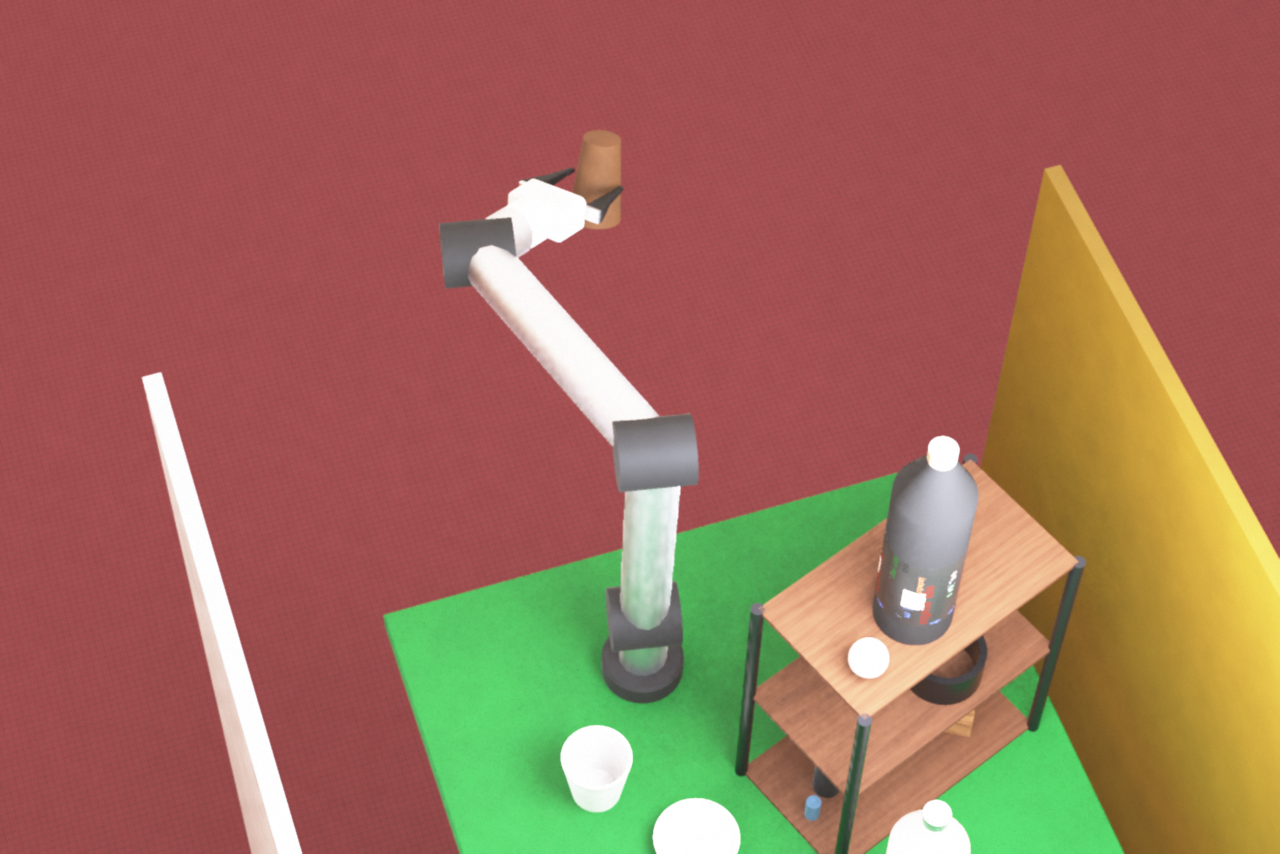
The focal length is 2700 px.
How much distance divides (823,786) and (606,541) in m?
1.374

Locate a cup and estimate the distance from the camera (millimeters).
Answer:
(599, 173), 3263 millimeters

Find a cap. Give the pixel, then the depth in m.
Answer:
[812, 808], 3.175 m

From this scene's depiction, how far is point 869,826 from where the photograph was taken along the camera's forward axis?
125.89 inches

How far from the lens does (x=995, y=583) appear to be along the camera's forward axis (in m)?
2.957

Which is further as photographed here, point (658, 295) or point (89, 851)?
point (658, 295)

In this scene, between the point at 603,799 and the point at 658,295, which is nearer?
the point at 603,799

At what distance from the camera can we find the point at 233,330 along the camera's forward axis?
15.619ft

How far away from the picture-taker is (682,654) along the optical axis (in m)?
3.296

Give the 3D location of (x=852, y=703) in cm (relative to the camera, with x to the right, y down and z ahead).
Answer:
(22.6, 29.4, 286.9)

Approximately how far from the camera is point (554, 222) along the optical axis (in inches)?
125.03

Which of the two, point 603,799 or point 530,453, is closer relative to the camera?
point 603,799

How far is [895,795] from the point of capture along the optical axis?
10.569 feet

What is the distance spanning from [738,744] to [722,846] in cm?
12.1

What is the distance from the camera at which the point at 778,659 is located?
333.2 cm

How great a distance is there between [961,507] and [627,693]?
2.283ft

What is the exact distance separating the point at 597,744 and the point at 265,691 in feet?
4.182

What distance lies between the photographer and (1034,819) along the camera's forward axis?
10.539 feet

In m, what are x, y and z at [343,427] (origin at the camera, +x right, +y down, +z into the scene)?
(-0.510, 0.001, 4.646)
